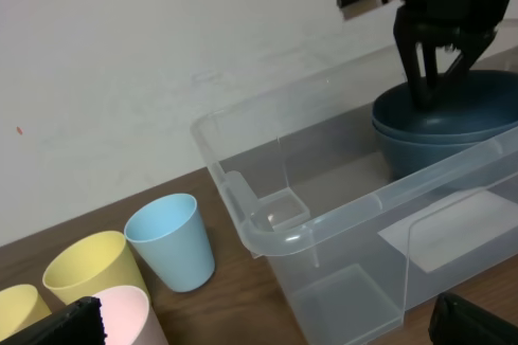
Input: To bring the yellow cup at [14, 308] to the middle of the view, should the viewport pan left or right?
Output: Left
Input: Suppose a toy car drives from the yellow cup straight to the photo's right side. Does it have to cross the middle of the photo?
Output: Yes
